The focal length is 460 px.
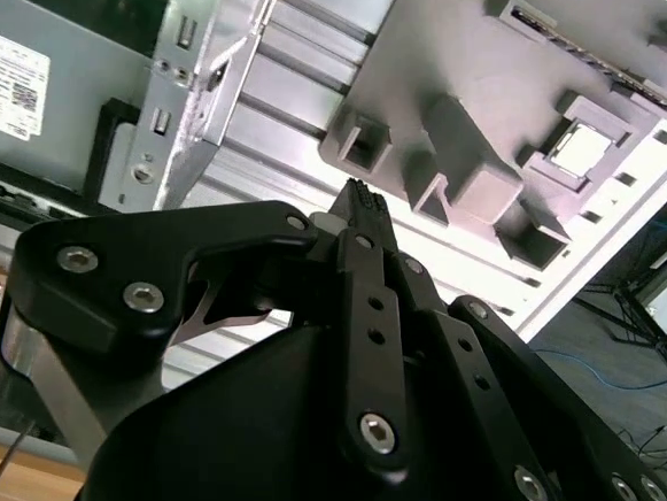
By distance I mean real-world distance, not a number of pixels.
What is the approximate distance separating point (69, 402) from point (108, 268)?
0.022 m

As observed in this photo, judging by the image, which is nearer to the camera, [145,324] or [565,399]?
[145,324]

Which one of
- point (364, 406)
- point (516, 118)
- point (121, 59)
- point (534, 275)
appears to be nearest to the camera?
point (364, 406)

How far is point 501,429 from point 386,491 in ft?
0.080

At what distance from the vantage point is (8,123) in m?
0.200

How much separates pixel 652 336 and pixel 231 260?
134.9cm

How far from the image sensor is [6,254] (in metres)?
0.436

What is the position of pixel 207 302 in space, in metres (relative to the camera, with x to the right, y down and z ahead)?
(-0.029, 0.012, 0.103)

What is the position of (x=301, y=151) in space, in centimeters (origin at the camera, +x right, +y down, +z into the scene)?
(-2.6, -8.1, 36.9)

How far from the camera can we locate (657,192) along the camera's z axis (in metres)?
0.379

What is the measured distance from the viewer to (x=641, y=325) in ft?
4.040

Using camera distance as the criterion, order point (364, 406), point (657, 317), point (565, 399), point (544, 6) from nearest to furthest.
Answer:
1. point (364, 406)
2. point (565, 399)
3. point (544, 6)
4. point (657, 317)

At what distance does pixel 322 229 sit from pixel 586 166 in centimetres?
29.8

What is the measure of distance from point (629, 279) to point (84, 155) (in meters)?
1.508

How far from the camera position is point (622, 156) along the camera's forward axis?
0.357 m

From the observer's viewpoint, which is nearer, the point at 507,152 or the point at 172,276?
the point at 172,276

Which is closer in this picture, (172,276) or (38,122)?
(172,276)

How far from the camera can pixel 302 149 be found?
0.368 m

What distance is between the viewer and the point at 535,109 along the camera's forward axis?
1.111ft

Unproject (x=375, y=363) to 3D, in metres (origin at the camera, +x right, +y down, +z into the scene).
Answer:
(0.007, 0.019, 0.077)

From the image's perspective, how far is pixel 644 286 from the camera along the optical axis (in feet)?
4.436

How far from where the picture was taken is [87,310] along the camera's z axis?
0.068m
